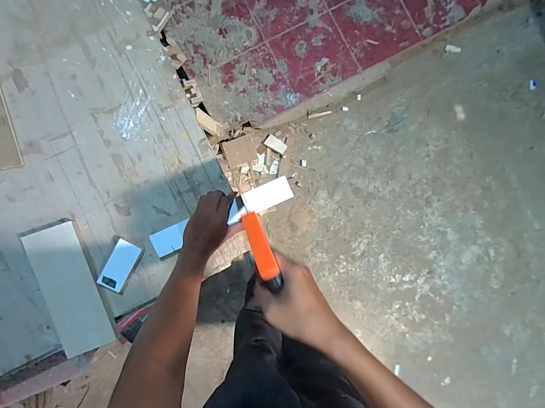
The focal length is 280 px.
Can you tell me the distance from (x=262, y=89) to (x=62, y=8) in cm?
70.9

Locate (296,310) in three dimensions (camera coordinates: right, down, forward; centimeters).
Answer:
(2.8, 12.2, 31.5)

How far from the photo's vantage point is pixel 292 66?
1.165 meters

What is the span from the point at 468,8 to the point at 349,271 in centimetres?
121.7

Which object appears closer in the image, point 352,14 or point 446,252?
point 352,14

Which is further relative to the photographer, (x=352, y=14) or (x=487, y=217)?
(x=487, y=217)

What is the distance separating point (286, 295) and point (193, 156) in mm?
373

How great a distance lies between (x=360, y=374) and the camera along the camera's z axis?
29.2 centimetres

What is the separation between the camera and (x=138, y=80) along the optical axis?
22.51 inches

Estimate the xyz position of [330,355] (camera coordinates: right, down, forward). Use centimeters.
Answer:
(6.3, 16.4, 29.7)

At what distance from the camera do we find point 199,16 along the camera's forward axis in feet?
3.787

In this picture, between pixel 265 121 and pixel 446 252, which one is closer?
pixel 265 121

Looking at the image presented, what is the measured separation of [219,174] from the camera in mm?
583

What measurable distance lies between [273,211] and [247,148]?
300 millimetres

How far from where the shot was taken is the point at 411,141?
1.294 meters

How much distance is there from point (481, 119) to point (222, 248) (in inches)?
54.63

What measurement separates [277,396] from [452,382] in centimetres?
128.1

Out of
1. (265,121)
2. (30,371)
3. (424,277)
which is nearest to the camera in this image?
(30,371)

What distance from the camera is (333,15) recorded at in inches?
46.04

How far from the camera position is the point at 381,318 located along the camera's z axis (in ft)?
4.114

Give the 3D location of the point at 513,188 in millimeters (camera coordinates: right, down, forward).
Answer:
(1112, -71, 1286)

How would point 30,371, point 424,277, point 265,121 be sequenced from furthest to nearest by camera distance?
point 424,277
point 265,121
point 30,371

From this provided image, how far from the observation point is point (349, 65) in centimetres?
115.9
